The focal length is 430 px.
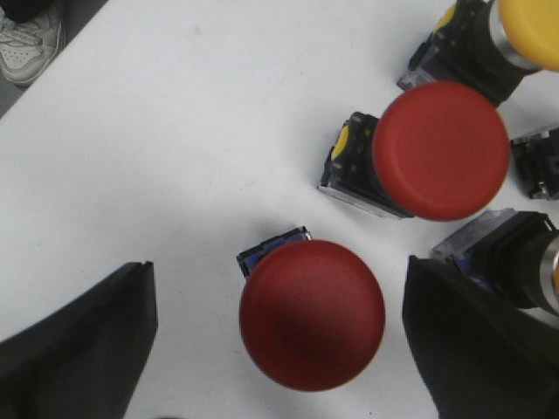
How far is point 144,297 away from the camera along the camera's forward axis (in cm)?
10.7

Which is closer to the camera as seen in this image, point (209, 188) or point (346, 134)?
point (346, 134)

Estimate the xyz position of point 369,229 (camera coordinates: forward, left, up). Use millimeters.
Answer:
(190, -39, -17)

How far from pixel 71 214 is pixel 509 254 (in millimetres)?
169

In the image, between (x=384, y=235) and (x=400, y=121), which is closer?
(x=400, y=121)

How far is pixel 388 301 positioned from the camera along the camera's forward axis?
190 mm

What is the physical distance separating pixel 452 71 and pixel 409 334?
0.325 feet

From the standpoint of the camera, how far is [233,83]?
0.186 meters

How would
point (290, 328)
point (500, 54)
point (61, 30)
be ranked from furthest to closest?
point (61, 30) → point (500, 54) → point (290, 328)

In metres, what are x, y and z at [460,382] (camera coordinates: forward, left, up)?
(0.089, -0.037, -0.040)

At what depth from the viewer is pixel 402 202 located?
4.64 inches

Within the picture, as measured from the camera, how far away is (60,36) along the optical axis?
33.84 inches

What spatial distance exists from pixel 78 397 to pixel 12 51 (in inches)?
36.61

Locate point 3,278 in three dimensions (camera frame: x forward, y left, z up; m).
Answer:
(0.171, 0.110, -0.035)

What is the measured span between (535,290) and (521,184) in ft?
0.249

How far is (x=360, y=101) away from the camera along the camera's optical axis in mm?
192

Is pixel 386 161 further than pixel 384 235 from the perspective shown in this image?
No

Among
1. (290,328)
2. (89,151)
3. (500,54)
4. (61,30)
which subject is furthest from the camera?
(61,30)

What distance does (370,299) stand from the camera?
0.111 m

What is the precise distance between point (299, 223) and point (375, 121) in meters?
0.059

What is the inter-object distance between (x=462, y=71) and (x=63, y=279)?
174 millimetres

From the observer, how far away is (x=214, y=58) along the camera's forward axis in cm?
18.6

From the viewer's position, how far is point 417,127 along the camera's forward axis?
116 mm
